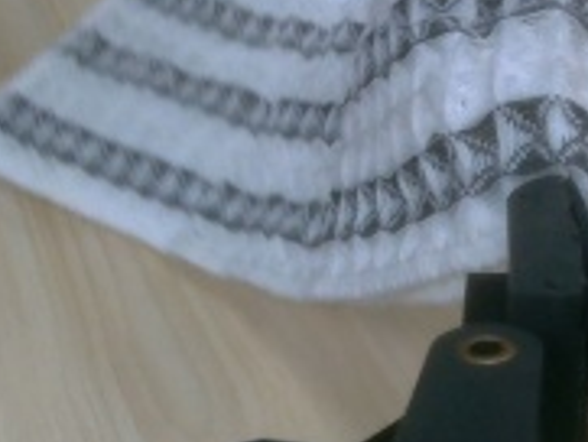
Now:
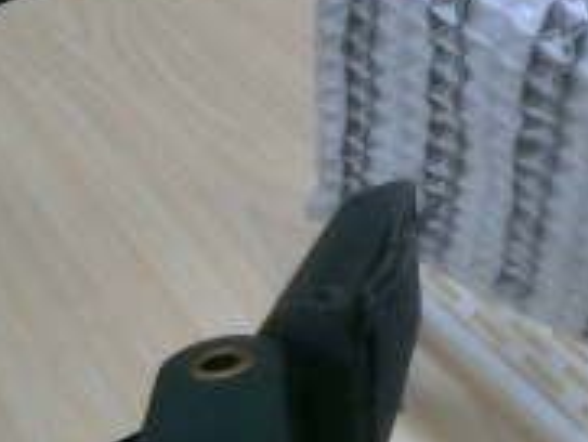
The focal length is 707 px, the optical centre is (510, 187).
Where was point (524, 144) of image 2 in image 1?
out of view
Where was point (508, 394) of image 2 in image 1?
out of view
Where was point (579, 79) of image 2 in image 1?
out of view
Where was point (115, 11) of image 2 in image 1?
out of view
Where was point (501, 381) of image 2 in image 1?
out of view
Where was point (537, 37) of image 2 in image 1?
out of view
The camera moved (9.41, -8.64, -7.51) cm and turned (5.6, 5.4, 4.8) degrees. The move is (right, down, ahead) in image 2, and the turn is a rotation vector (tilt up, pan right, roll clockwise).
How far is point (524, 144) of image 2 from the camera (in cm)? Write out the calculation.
Same point in image 1: out of view, so can't triangulate
Depth: about 18.9 cm
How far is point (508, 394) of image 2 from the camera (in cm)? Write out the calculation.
Same point in image 1: out of view, so can't triangulate
Depth: about 28.4 cm
